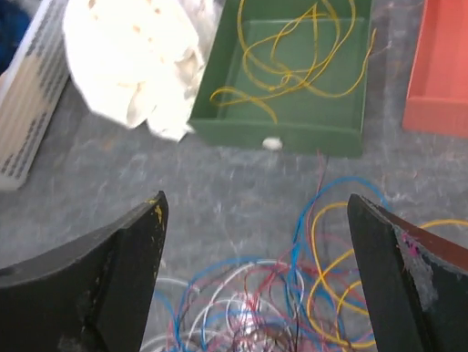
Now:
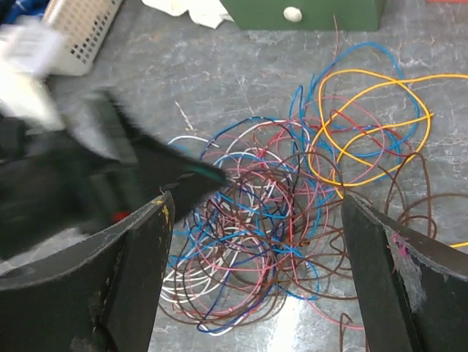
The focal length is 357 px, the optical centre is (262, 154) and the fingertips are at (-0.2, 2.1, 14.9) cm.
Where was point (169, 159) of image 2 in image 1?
out of view
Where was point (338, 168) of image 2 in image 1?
[339, 321]
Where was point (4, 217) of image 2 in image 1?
out of view
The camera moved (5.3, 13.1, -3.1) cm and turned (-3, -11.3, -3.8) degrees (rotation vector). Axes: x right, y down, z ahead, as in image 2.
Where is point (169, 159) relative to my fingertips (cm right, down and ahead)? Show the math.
Same point in image 1: out of view, so can't triangulate
Estimated depth ≈ 24.8 cm
Right of the camera = (x − centre x) × depth ÷ focal length = (169 − 262) × 24.8 ÷ 357 = -6.5 cm
Down from the camera = (y − centre y) × depth ÷ focal length = (159 − 154) × 24.8 ÷ 357 = 0.3 cm
From the fingertips = (right, down, depth) − fingertips = (-6.5, 0.3, 24.8) − (-0.2, 2.1, 14.9) = (-6.3, -1.8, 9.9) cm
Would closing now pinch that exact spot? no
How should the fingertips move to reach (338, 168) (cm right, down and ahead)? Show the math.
Same point in image 1: (339, 321)
Lens distortion: small
Without the rotation = (339, 321) rotated by (3, 11.3, 3.8) degrees = (403, 315)
Shift in y = 315 − 168 = 147 px
Pixels from centre = 315 − 154 = 161 px
Depth = (focal length × move down − pixels from centre × move ahead) ÷ shift = (357 × 13.1 − 161 × (-3.1)) ÷ 147 = (4676.7 − (-499.1)) ÷ 147 = 5175.8 ÷ 147 = 35.2 cm
Right of the camera = (x − centre x) × depth ÷ focal length = (338 − 262) × 35.2 ÷ 357 = 7.5 cm
Down from the camera = (y − centre y) × depth ÷ focal length = (168 − 154) × 35.2 ÷ 357 = 1.4 cm
From the fingertips = (right, down, depth) − fingertips = (7.5, 1.4, 35.2) − (-0.2, 2.1, 14.9) = (7.7, -0.7, 20.3) cm
Would closing now pinch that exact spot? no
